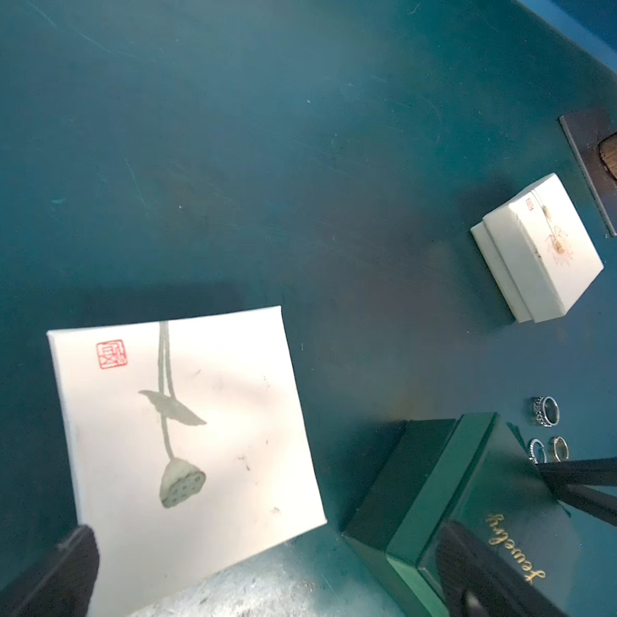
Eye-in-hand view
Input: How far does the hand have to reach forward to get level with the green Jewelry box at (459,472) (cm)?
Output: 5.1 cm
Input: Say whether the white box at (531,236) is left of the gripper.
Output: nope
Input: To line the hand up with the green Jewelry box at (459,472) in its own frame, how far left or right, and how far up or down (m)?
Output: right: 0.088 m and down: 0.040 m
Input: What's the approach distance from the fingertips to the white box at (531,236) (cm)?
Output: 18.3 cm
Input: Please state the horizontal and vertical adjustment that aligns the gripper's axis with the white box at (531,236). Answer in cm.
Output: right: 18.7 cm and up: 3.0 cm
